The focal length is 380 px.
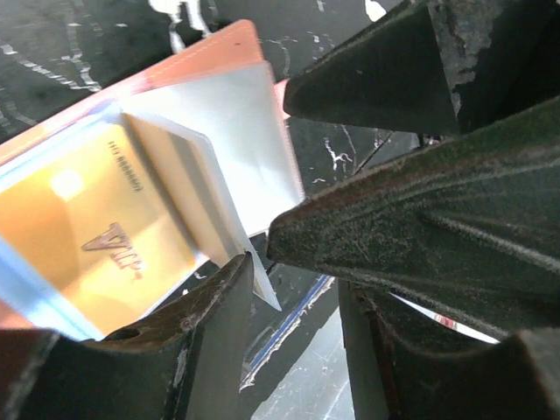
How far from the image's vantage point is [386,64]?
0.407 feet

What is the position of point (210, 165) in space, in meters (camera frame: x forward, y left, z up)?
(0.126, 0.023, 0.015)

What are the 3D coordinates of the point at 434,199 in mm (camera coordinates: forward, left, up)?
(69, -29, 2)

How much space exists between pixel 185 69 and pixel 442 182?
13.3cm

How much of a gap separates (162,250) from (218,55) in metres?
0.094

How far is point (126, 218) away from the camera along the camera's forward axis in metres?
0.161

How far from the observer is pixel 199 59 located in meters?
0.169

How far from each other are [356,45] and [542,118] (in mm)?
75

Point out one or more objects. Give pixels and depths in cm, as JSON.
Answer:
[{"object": "gold-orange card", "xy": [84, 227], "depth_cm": 14.9}]

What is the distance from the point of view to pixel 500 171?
0.060 metres

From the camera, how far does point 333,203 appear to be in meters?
0.076

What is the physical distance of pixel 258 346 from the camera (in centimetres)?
29.4

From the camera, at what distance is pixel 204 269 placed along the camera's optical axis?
221 millimetres

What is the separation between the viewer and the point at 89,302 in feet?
0.531

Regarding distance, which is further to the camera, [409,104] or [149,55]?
[149,55]

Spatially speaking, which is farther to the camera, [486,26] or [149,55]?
[149,55]

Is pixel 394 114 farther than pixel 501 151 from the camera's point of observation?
Yes

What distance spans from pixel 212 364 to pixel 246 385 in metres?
0.234
